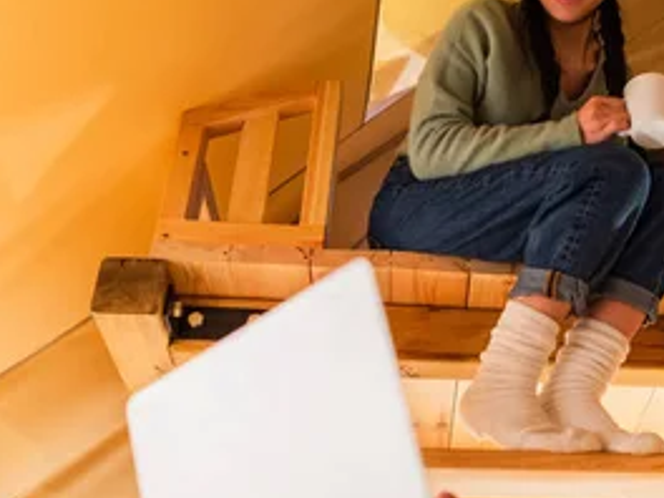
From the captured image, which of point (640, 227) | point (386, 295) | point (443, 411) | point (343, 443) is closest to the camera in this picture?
point (343, 443)

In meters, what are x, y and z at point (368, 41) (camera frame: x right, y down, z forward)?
(0.08, -0.45, 2.40)

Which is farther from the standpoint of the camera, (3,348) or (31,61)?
(3,348)

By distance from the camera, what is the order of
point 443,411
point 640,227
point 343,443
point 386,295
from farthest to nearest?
point 443,411, point 386,295, point 640,227, point 343,443

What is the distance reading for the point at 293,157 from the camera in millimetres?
2465

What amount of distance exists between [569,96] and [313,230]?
0.47 metres

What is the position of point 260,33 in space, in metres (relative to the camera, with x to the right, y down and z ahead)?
(-0.13, -0.39, 2.01)

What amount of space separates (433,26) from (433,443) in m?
1.03

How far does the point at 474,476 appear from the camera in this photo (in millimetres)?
1426

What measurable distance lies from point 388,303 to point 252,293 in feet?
0.74

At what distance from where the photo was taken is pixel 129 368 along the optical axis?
6.28 ft

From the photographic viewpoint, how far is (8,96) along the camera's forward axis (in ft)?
5.19

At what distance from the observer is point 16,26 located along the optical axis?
151cm

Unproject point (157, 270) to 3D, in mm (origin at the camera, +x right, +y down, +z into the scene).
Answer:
(-268, 33, 1759)

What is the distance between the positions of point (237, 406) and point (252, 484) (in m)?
0.05

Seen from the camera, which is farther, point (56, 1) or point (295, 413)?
point (56, 1)

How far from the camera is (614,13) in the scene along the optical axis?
1798 mm

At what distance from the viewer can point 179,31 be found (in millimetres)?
1835

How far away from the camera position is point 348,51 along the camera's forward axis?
2.34 metres

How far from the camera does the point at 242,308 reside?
184cm

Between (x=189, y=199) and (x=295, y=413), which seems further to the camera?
(x=189, y=199)

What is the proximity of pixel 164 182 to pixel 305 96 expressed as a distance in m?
0.30

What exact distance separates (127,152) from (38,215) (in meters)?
0.20
